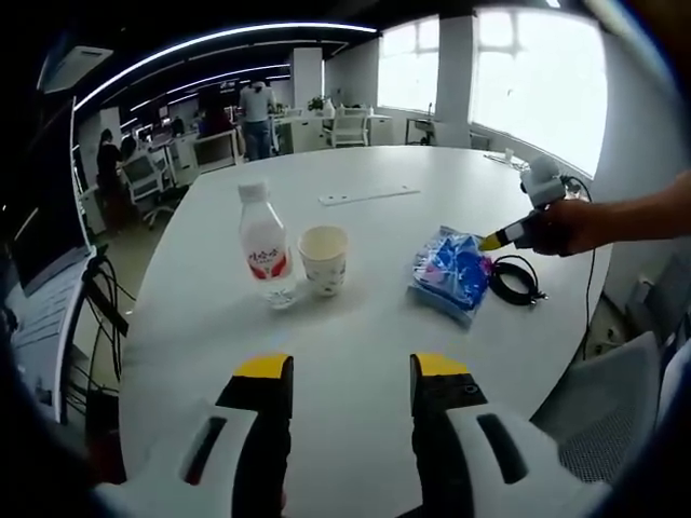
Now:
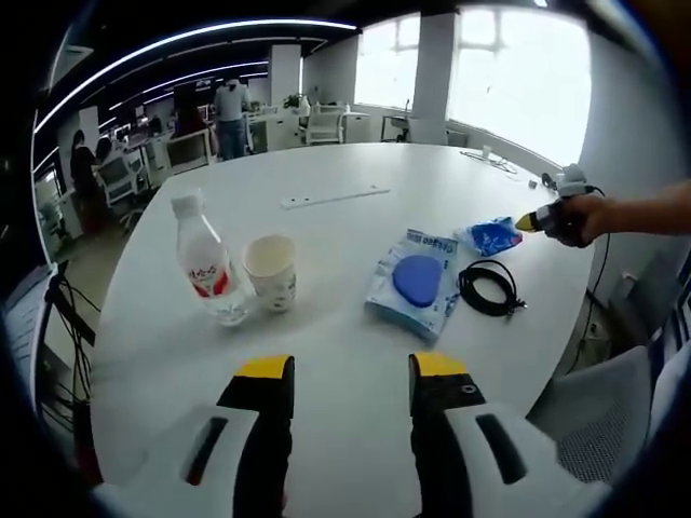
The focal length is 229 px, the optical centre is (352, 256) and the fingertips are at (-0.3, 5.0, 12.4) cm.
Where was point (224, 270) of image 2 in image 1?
[284, 253]
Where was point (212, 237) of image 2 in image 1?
[275, 223]
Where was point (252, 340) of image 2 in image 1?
[301, 322]
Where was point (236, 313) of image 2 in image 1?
[285, 298]
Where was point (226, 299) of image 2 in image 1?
[280, 282]
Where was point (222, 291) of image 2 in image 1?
[280, 274]
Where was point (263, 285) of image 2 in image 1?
[317, 270]
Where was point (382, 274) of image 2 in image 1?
[420, 265]
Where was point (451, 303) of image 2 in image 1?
[482, 293]
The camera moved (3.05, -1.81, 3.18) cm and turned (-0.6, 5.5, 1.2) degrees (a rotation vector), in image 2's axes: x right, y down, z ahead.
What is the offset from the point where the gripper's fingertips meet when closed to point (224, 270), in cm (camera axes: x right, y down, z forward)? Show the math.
Match in image 1: (284, 253)
Lens distortion: too large to triangulate
Depth ≈ 20.8 cm
Right of the camera ≈ -13.1 cm
Down from the camera ≈ 1.4 cm
From the fingertips = (right, down, depth) − fingertips = (-13.1, 1.4, 20.8) − (-0.3, 5.0, 12.4) = (-12.8, -3.6, 8.4) cm
Between the fingers? no
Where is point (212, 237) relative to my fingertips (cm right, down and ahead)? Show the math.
Match in image 1: (275, 223)
Lens distortion: too large to triangulate
Depth ≈ 19.0 cm
Right of the camera ≈ -13.5 cm
Down from the camera ≈ -1.8 cm
From the fingertips = (right, down, depth) − fingertips = (-13.5, -1.8, 19.0) − (-0.3, 5.0, 12.4) = (-13.2, -6.8, 6.6) cm
Between the fingers? no
